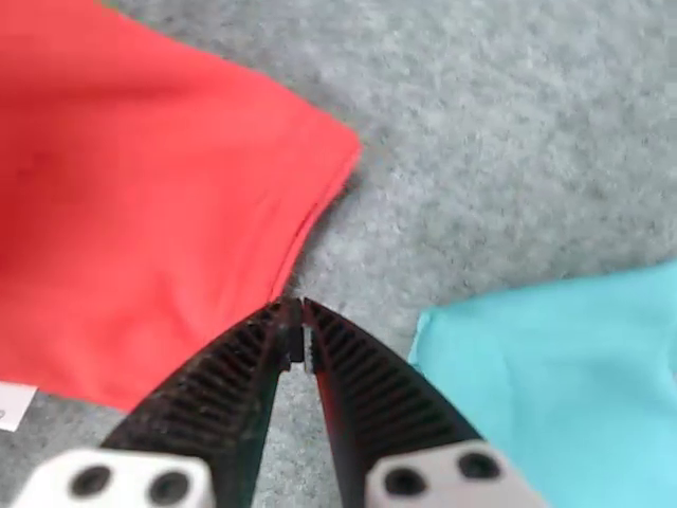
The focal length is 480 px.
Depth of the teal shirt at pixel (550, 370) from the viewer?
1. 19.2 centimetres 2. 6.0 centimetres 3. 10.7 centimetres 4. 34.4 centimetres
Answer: 1
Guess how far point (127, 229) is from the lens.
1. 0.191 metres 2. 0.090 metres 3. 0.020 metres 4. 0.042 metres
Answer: 1
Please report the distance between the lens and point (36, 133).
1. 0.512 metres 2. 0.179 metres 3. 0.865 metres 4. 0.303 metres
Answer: 2
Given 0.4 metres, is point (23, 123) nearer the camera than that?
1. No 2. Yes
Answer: 2
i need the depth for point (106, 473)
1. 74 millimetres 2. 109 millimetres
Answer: 1
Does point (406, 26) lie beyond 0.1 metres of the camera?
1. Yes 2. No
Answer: 1
